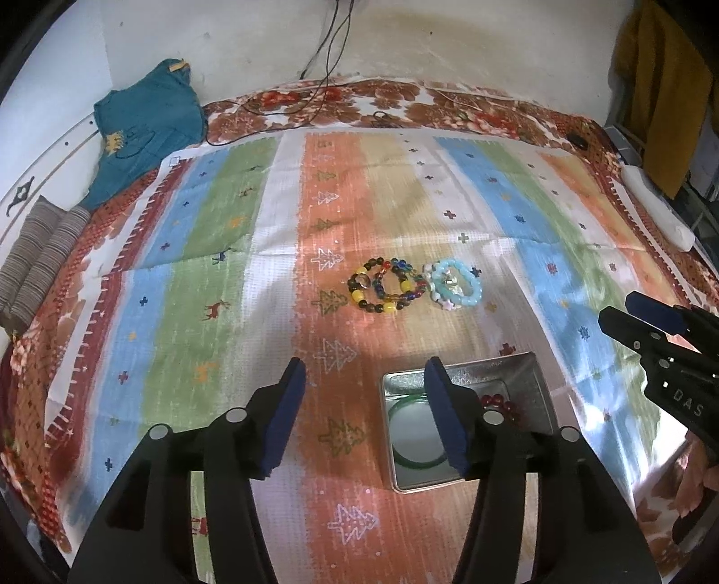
1. Could you estimate how much farther point (440, 129) is from the camera than point (138, 206)?
It's 20.4 cm farther away.
2. Compare the depth of point (395, 147) and point (485, 429); which is closer to the camera?
Point (485, 429), it seems.
3. Would point (341, 231) be farther from the viewpoint than point (516, 377)?
Yes.
4. please estimate depth for point (480, 393)
About 24.0 cm from the camera.
5. I need the actual distance from point (138, 206) to point (480, 393), not the on-screen one.
Just about 70.7 cm.
